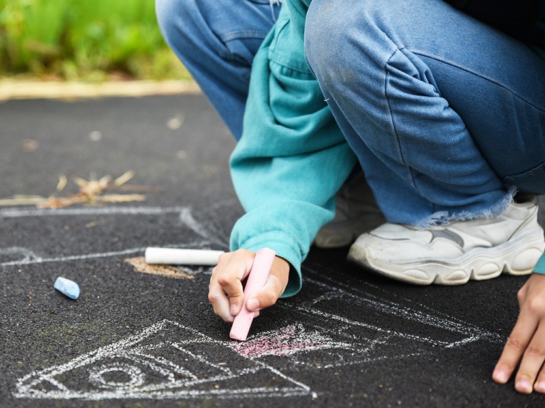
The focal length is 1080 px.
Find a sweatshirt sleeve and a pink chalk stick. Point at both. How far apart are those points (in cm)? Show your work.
Sweatshirt sleeve: pixel (287, 152), depth ≈ 120.1 cm
Pink chalk stick: pixel (250, 289), depth ≈ 106.2 cm
Difference across the image ≈ 15.1 cm
Depth difference = 120.1 - 106.2 = 13.9 cm
Straight-line distance = sqrt(difference across the image^2 + depth difference^2) = sqrt(15.1^2 + 13.9^2) = 20.5 cm
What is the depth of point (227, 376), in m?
1.00
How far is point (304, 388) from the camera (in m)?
0.98
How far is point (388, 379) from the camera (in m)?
0.99
